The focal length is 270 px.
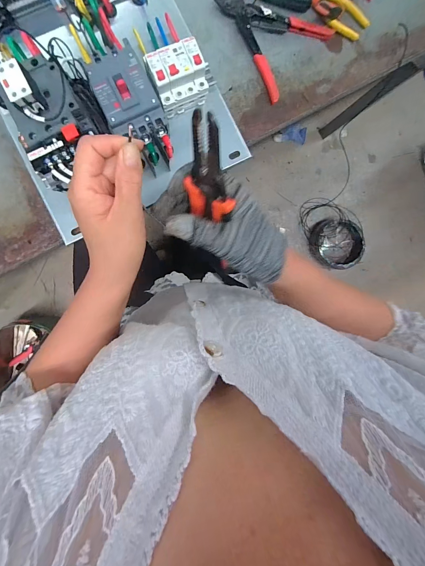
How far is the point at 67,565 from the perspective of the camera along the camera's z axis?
0.146m

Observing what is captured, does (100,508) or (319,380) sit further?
(319,380)

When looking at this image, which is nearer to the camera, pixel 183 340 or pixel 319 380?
pixel 319 380

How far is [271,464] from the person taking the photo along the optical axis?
178 millimetres

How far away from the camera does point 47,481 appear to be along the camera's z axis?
17.5cm

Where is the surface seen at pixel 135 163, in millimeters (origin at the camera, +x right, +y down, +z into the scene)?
(-65, -102, 212)

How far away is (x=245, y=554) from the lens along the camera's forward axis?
150 mm

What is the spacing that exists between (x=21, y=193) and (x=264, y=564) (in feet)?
1.648

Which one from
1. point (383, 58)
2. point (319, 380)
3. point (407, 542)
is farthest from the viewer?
point (383, 58)

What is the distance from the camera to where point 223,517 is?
0.531ft

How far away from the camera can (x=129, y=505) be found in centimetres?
16.2

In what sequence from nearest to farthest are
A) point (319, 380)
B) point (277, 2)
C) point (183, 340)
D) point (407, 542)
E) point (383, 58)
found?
1. point (407, 542)
2. point (319, 380)
3. point (183, 340)
4. point (277, 2)
5. point (383, 58)

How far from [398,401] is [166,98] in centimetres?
41.5

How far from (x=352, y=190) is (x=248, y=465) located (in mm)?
1297

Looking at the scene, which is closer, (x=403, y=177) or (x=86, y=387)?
(x=86, y=387)

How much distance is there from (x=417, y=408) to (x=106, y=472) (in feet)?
0.613

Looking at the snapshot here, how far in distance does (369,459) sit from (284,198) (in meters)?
1.093

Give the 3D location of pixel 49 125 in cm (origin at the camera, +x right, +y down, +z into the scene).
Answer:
(-19.1, -18.7, 28.5)

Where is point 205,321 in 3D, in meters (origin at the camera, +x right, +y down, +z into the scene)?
(-0.008, 0.031, 0.260)

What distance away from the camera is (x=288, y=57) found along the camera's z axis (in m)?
0.417

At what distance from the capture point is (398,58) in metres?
0.434

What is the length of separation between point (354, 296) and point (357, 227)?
3.135 feet

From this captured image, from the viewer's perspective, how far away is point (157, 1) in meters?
0.372
